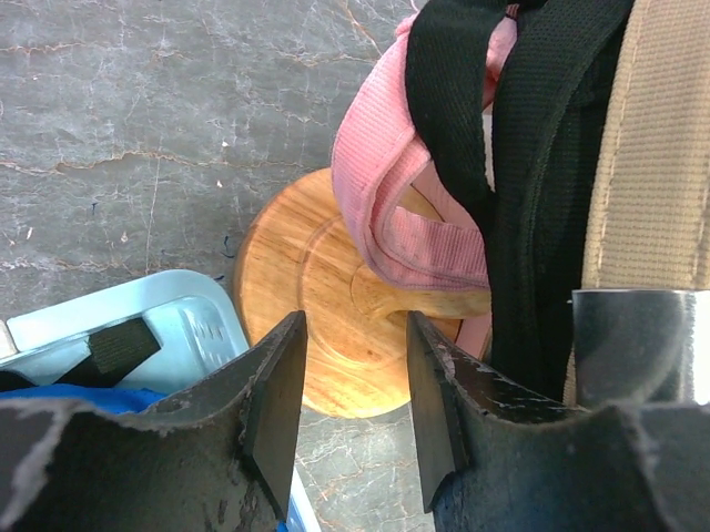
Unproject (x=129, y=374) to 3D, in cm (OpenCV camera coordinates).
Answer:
(-11.3, 5.3, 20.9)

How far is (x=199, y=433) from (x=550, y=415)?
5.0 cm

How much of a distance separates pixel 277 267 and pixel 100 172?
102mm

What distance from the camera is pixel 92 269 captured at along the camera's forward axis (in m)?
0.213

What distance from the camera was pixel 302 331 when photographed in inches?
5.29

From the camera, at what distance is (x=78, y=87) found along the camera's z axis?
0.216 metres

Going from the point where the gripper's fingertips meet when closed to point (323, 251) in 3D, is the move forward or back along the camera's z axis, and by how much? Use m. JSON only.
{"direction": "forward", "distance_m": 0.100}

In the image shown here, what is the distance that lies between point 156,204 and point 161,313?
0.190ft

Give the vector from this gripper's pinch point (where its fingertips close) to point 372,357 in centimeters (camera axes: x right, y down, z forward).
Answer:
(0.9, 3.7, 11.3)

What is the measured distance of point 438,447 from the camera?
8.9 cm

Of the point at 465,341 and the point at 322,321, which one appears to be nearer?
the point at 322,321

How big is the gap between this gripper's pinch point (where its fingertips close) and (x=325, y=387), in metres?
0.114

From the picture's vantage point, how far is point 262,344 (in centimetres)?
11.0

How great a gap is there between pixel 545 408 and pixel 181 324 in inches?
7.90

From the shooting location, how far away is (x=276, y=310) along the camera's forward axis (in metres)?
0.236

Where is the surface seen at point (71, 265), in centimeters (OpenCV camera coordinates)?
(-14.1, 0.0, 20.9)

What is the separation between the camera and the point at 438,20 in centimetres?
8.5

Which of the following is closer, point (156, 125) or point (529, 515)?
point (529, 515)

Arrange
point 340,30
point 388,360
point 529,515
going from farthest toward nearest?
point 340,30 → point 388,360 → point 529,515

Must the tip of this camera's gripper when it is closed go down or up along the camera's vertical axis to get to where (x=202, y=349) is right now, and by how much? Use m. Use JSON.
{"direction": "down", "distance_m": 0.023}

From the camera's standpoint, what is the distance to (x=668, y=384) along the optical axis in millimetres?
66

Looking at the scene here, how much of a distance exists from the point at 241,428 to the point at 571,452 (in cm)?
4.9

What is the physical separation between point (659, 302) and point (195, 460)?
0.069 meters

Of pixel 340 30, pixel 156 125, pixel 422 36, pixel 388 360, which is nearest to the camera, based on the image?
pixel 422 36

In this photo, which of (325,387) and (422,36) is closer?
(422,36)

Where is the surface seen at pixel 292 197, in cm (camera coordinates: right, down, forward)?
(-4.0, -3.9, 24.8)

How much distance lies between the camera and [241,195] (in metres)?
0.252
